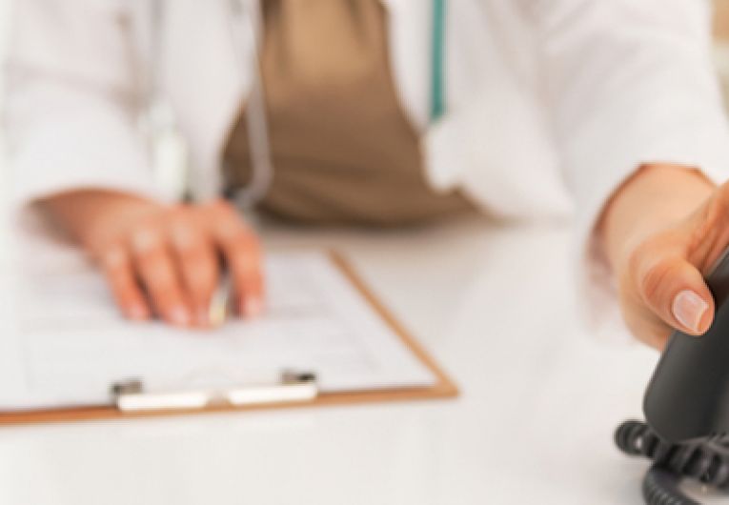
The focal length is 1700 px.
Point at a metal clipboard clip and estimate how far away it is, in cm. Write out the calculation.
Location: (214, 397)
Edges: (113, 401), (317, 388)
Size in the image = sqrt((317 - 113)^2 + (401 - 388)^2) = 204 px
Physical size ≈ 12.0 cm
Depth = focal length * physical size / size in the image = 1700 * 12.0 / 204 = 100.0 cm
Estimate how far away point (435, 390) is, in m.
1.03
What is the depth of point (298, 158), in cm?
143.1
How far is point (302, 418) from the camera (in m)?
0.99
